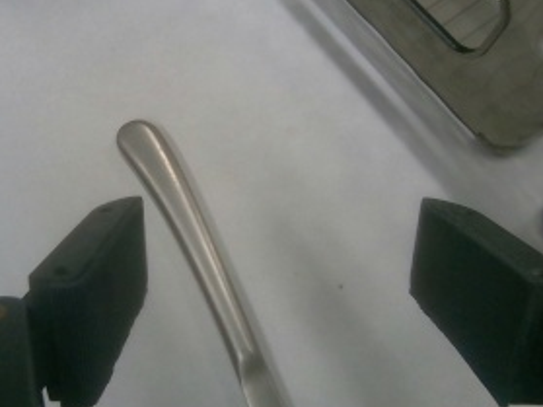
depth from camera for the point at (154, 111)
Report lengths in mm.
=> It's roughly 184 millimeters from the lens.
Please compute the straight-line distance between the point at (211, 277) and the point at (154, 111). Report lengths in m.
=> Looks like 0.078 meters.
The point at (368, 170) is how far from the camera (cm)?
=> Roughly 17.6 centimeters.
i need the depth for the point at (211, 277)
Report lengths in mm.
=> Maybe 166 millimeters.
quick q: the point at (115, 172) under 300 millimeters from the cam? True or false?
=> true
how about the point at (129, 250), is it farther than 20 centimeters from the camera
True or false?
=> false
